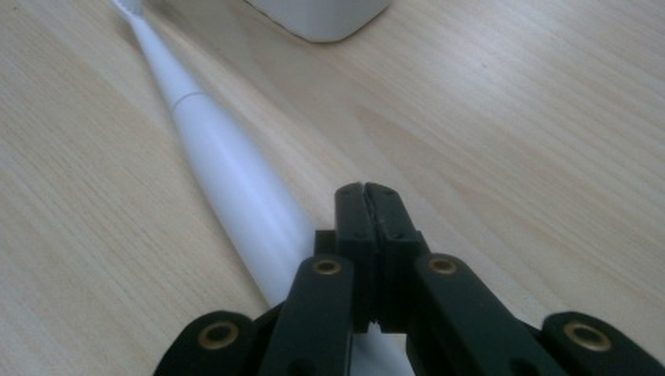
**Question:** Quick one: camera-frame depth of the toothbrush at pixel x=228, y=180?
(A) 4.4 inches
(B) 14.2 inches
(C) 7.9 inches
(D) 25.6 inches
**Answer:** A

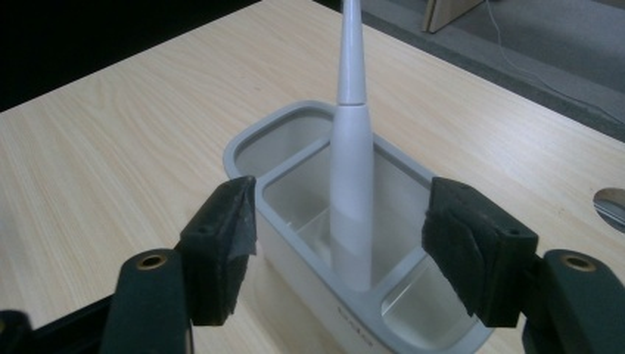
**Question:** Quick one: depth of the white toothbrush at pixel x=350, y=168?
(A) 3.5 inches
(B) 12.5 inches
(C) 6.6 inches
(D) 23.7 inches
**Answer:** C

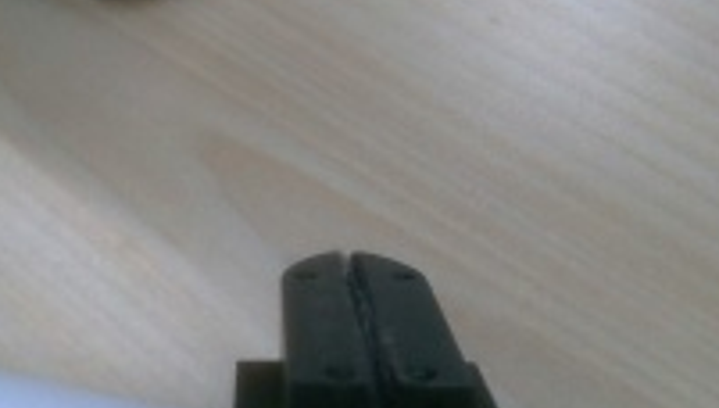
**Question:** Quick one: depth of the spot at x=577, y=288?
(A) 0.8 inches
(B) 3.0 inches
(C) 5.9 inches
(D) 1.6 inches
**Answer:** C

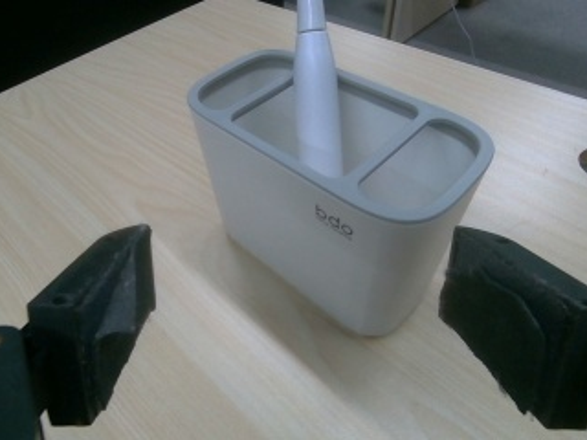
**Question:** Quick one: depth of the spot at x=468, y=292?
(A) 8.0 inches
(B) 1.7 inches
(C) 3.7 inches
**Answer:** C

